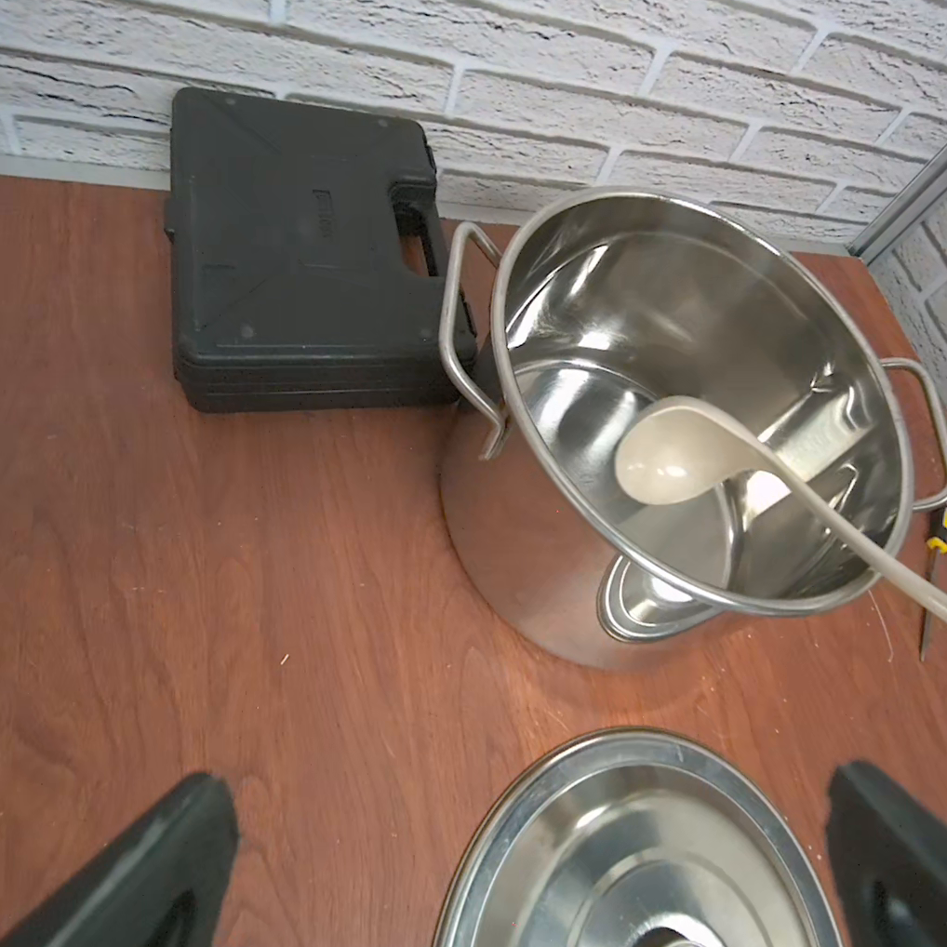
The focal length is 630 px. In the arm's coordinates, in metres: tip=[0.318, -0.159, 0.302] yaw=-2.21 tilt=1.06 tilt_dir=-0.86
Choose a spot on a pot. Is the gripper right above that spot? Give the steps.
Pot: at (651, 301)
Spot straight below the gripper: (334, 825)
Offset right in the picture ≈ 0.168 m
Offset up in the picture ≈ 0.308 m
Picture right, in the arm's axes = (cos(yaw), sin(yaw)) = (cos(-2.21), sin(-2.21)) = (-0.597, -0.803)
Picture up, in the arm's axes = (-sin(yaw), cos(yaw)) = (0.803, -0.597)
Move = offset right × picture right + offset up × picture up = 0.168 × (-0.597, -0.803) + 0.308 × (0.803, -0.597) = (0.147, -0.319) m
New position = tip + move = (0.318, -0.159) + (0.147, -0.319) = (0.465, -0.478) m
Length of the move = √(0.147² + (-0.319)²) = 0.351 m
Lined up (within 0.02 m)? 0.351 ≥ 0.02, so no
